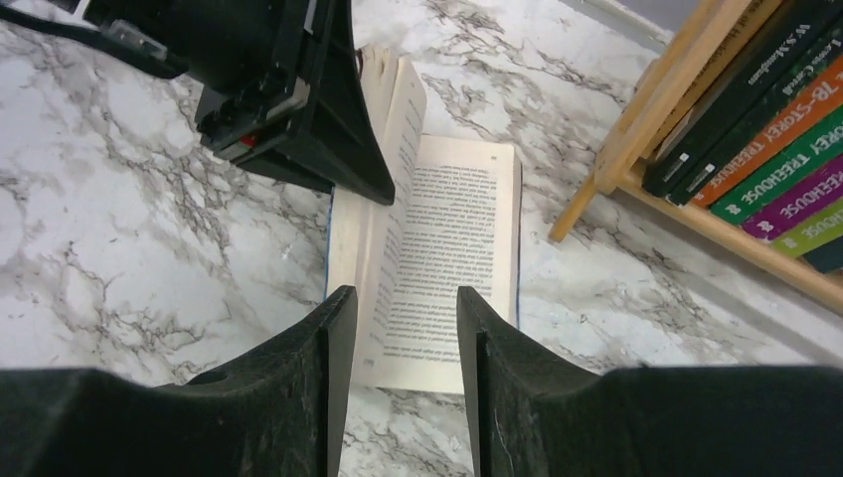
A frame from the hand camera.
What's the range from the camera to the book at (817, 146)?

Roughly 252mm

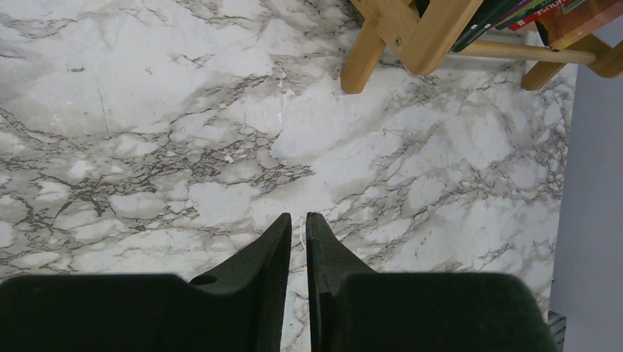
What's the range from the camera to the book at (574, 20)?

Roughly 327mm

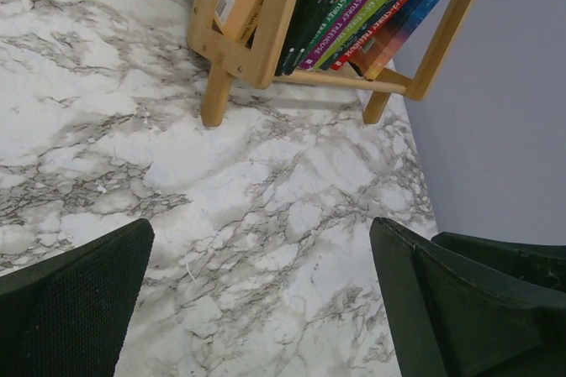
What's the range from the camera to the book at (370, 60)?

Roughly 500mm

